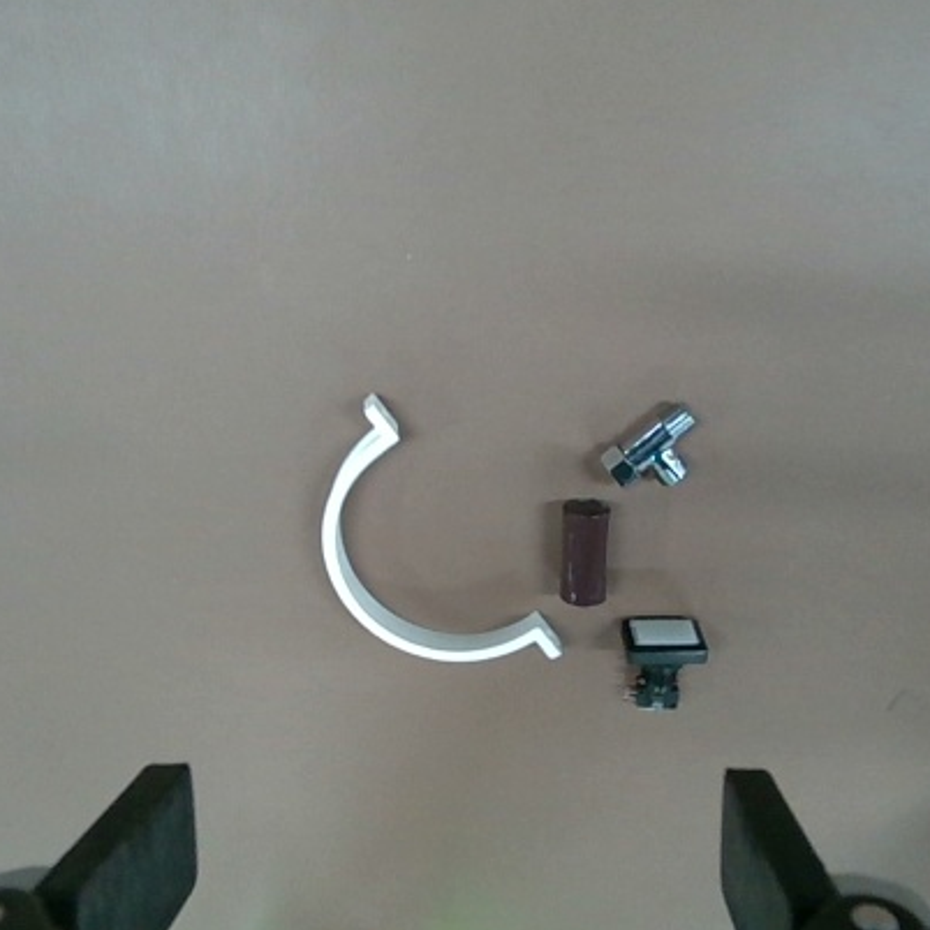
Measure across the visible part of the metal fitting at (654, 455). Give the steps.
Actual span ≈ 5.9 cm
Edges: (620, 485), (695, 421)
Apparent span = √((695 - 620)² + (485 - 421)²) = 99 px
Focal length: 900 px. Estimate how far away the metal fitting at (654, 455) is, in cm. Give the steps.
Distance from the camera = focal length · actual span / apparent span = 900 · 5.9 / 99 = 53.6 cm
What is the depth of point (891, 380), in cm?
54.4
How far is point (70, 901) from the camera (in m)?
0.114
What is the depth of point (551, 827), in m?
0.636
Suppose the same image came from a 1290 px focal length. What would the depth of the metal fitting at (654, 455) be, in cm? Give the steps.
Distance from the camera = focal length · actual span / apparent span = 1290 · 5.9 / 99 = 76.9 cm
